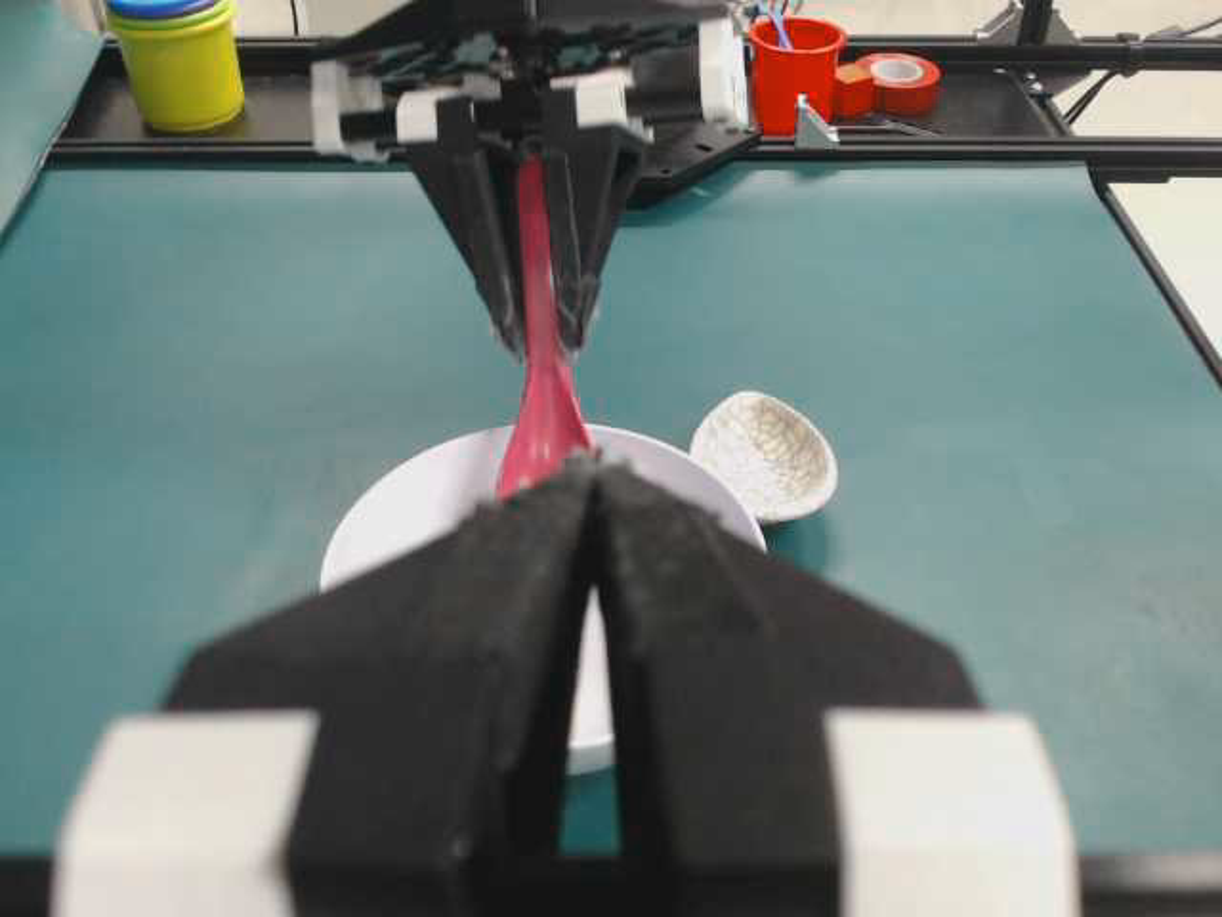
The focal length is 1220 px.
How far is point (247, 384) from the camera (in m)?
0.610
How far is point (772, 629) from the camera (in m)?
0.072
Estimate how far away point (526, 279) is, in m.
0.334
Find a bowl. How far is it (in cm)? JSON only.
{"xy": [384, 526], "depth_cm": 48.1}
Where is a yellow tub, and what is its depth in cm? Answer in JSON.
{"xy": [178, 58], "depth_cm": 79.6}
